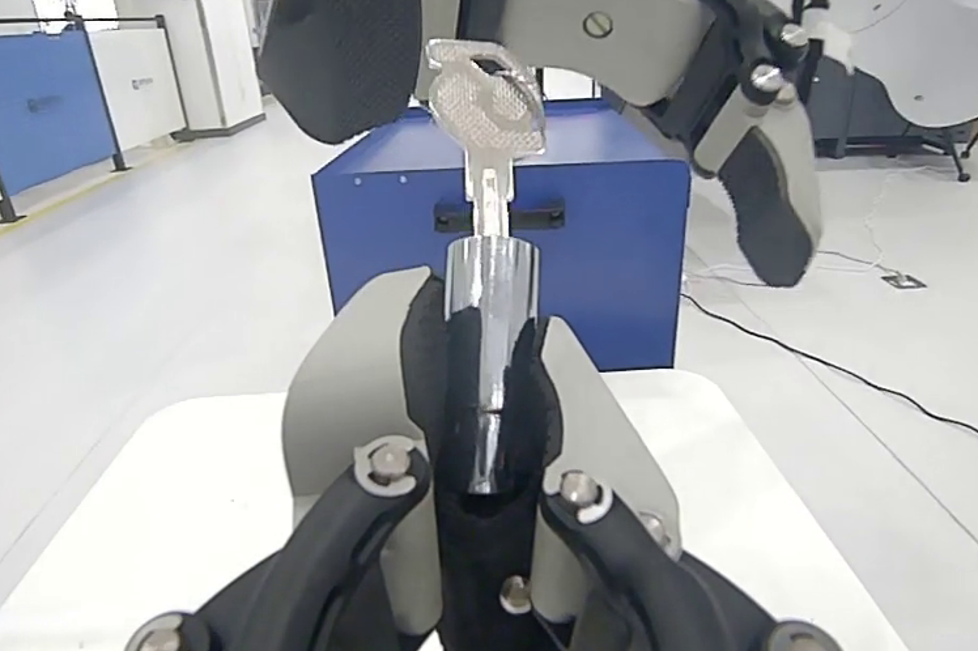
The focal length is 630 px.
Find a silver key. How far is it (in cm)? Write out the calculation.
Position in the image: (484, 97)
Opposite edges: (458, 142), (543, 111)
Apparent span = √((543 − 458)² + (142 − 111)²) = 90 px
True span ≈ 2.1 cm
Distance = focal length × true span ÷ apparent span = 630 × 2.1 ÷ 90 = 14.7 cm
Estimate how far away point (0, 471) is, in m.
1.553
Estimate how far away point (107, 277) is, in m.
2.760
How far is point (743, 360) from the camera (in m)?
1.913
